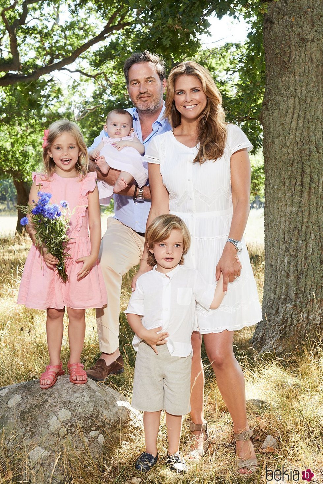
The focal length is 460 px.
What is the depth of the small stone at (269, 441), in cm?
325.8
